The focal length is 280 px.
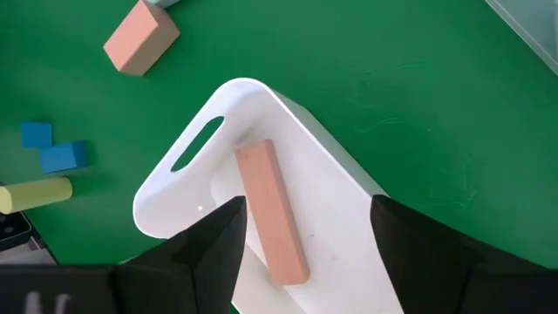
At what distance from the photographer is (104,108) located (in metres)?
0.300

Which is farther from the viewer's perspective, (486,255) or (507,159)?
(507,159)

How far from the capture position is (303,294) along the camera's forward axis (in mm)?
244

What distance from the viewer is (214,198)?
10.25 inches

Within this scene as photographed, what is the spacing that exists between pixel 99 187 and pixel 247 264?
0.202m

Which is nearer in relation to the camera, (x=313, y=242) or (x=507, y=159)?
(x=507, y=159)

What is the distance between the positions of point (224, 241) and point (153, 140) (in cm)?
23.8

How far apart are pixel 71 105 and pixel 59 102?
20mm

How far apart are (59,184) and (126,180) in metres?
0.093

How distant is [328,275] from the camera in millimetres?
234

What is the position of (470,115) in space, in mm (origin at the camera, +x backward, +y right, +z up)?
(-182, 124, 28)

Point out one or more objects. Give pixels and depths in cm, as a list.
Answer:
- white tray (187, 196): 23.5 cm
- salmon bar (272, 214): 23.1 cm

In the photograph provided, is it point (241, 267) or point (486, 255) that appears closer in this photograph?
point (486, 255)

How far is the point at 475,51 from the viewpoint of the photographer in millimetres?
177

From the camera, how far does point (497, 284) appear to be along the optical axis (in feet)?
0.167

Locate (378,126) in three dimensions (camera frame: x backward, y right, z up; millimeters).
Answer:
(-203, 72, 22)

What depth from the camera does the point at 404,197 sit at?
20.2 cm

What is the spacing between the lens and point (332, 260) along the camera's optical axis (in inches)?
9.07
